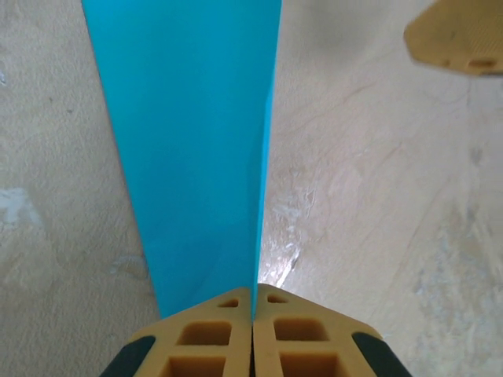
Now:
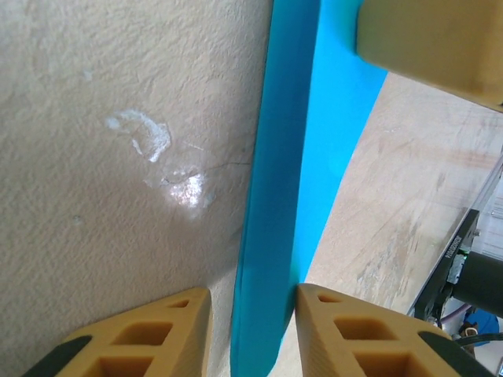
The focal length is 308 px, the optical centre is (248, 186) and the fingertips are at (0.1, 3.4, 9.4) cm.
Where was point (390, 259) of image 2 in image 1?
[453, 257]
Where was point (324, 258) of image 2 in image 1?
[352, 288]
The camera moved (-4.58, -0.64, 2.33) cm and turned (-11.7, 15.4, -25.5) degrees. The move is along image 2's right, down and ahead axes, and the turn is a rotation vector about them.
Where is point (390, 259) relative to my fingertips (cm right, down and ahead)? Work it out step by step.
In image 1: (453, 257)
Lens distortion: small
With the camera's turn undone = (453, 257) rotated by (11.7, -15.4, 25.5) degrees = (317, 242)
Parallax in x = 317 - 390 = -73 px
Pixels from centre = 317 - 248 = 69 px
Depth = (focal length × move right - pixels from centre × move ahead) / parallax = (308 × (-4.58) - 69 × 2.33) / (-73) = (-1410.64 - 160.77) / (-73) = -1571.41 / (-73) = 21.5 cm
Right of the camera = (x - centre x) × depth / focal length = (390 - 248) × 21.5 / 308 = 9.9 cm
Down from the camera = (y - centre y) × depth / focal length = (259 - 186) × 21.5 / 308 = 5.1 cm
From the fingertips = (right, down, depth) - fingertips = (9.9, 5.1, 21.5) - (0.1, 3.4, 9.4) = (9.8, 1.7, 12.1) cm
Between the fingers? no
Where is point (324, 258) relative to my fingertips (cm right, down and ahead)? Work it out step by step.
In image 1: (352, 288)
Lens distortion: small
With the camera's turn undone = (352, 288) rotated by (11.7, -15.4, 25.5) degrees = (229, 235)
Parallax in x = 229 - 324 = -95 px
Pixels from centre = 229 - 248 = -19 px
Depth = (focal length × move right - pixels from centre × move ahead) / parallax = (308 × (-4.58) - (-19) × 2.33) / (-95) = (-1410.64 - (-44.27)) / (-95) = -1366.37 / (-95) = 14.4 cm
Right of the camera = (x - centre x) × depth / focal length = (324 - 248) × 14.4 / 308 = 3.6 cm
Down from the camera = (y - centre y) × depth / focal length = (258 - 186) × 14.4 / 308 = 3.4 cm
From the fingertips = (right, down, depth) - fingertips = (3.6, 3.4, 14.4) - (0.1, 3.4, 9.4) = (3.5, 0.0, 5.0) cm
Between the fingers? no
